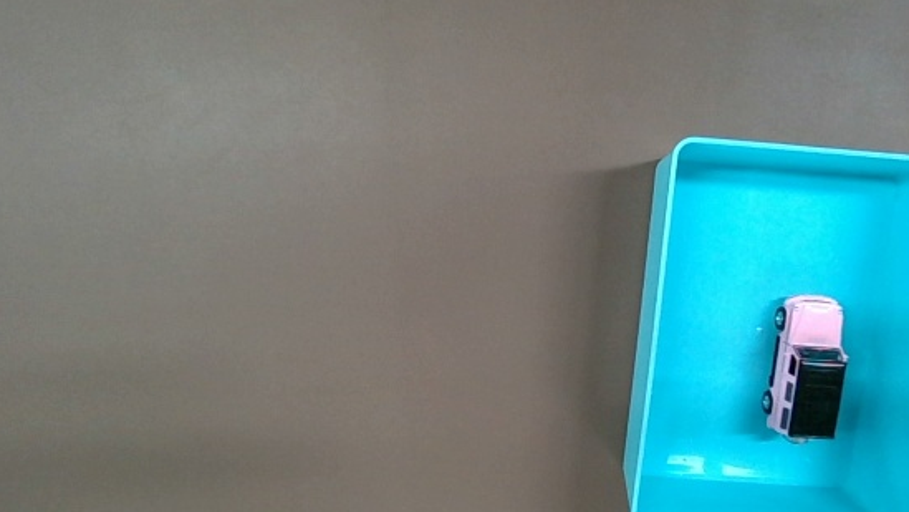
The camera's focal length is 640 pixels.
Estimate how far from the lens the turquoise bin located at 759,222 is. 557 millimeters
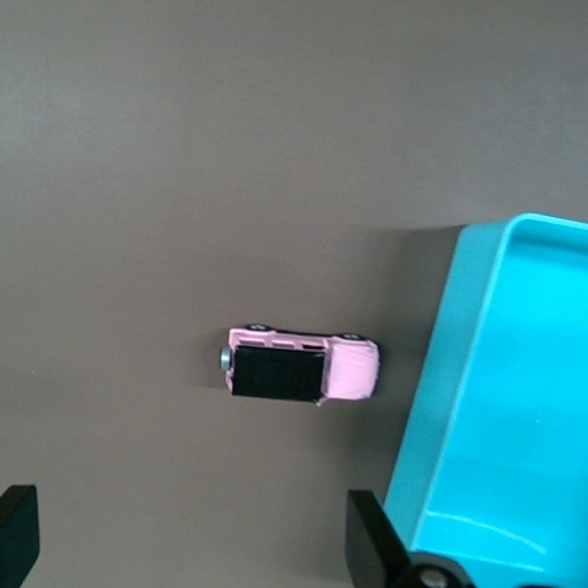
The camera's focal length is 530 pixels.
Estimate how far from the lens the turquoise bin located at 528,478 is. 440 millimeters
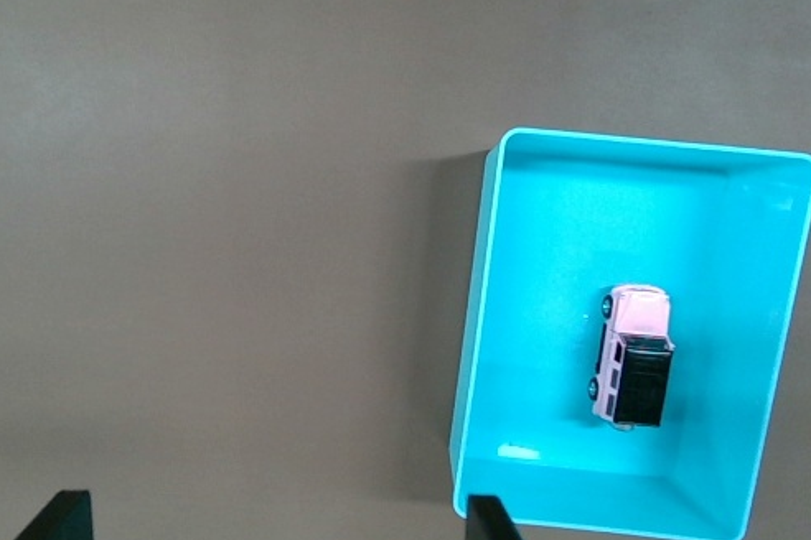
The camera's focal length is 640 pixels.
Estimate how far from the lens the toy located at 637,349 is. 540 millimeters
